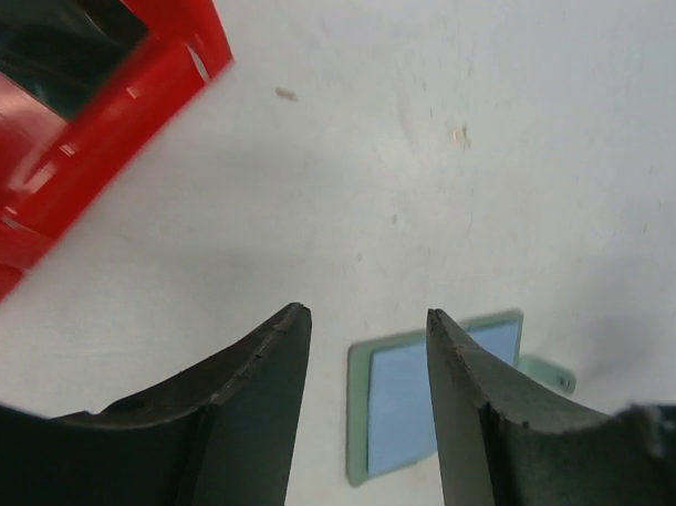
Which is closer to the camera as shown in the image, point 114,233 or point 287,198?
point 114,233

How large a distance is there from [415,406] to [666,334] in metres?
0.358

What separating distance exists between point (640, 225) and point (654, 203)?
0.028 metres

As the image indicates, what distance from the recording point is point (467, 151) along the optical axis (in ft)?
1.056

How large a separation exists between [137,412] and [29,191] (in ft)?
0.460

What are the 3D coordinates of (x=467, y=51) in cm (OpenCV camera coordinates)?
(8.4, -13.1, 30.5)

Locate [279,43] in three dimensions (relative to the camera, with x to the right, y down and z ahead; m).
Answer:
(-0.030, -0.108, 0.251)

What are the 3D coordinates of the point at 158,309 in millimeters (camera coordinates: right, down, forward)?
(-91, 29, 252)

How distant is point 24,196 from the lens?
0.581 ft

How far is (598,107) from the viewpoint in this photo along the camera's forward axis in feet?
1.230

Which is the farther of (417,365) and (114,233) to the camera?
(417,365)

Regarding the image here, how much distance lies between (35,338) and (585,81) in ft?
1.309

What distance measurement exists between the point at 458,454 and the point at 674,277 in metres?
0.535

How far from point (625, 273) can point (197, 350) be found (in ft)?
1.315

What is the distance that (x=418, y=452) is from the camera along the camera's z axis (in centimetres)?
35.8

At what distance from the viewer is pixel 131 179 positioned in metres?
0.234

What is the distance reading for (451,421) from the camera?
91 millimetres

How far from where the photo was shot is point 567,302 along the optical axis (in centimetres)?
40.9

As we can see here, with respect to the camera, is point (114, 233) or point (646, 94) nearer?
point (114, 233)

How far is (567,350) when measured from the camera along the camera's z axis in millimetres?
424

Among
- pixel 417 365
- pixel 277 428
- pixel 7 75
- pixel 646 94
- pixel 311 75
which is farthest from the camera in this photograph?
pixel 646 94

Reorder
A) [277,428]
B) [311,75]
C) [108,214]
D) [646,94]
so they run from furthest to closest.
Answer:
[646,94], [311,75], [108,214], [277,428]

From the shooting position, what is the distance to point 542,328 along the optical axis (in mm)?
401
